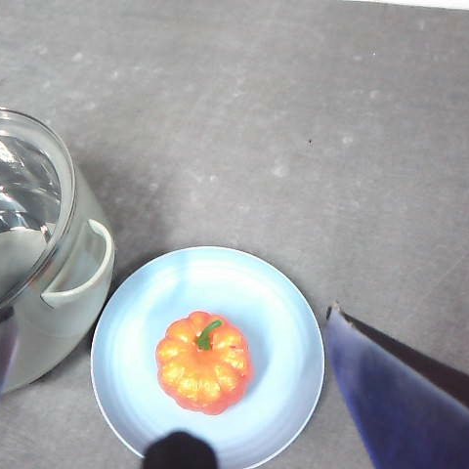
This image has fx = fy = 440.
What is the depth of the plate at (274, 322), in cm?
37.6
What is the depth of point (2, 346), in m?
0.114
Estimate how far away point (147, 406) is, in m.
0.381
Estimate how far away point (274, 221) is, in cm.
46.6
